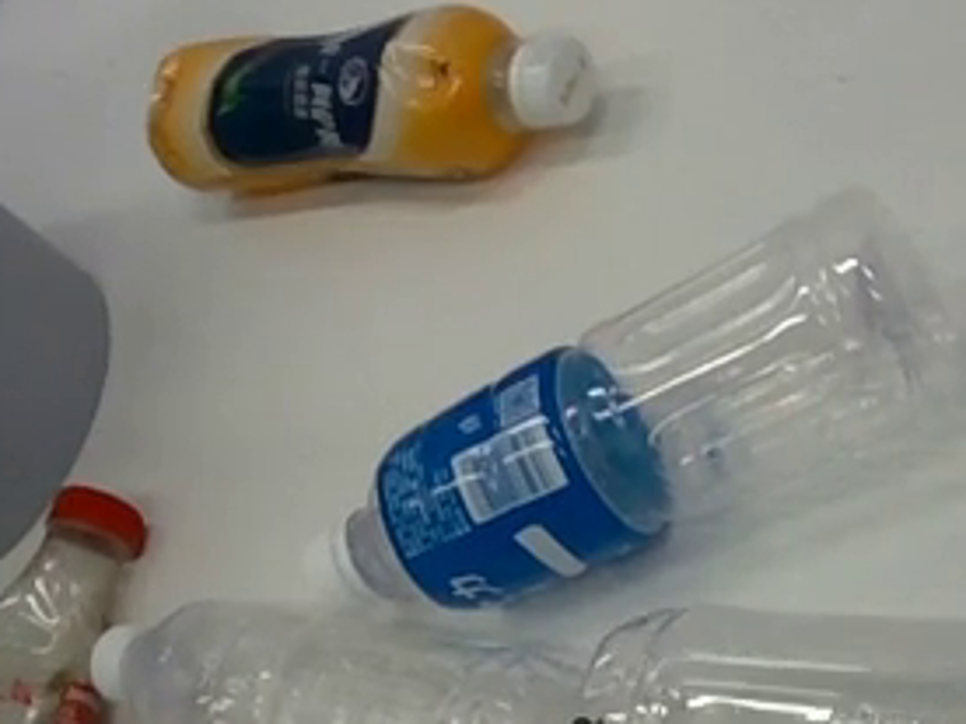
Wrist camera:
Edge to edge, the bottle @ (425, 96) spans 5.3 centimeters.
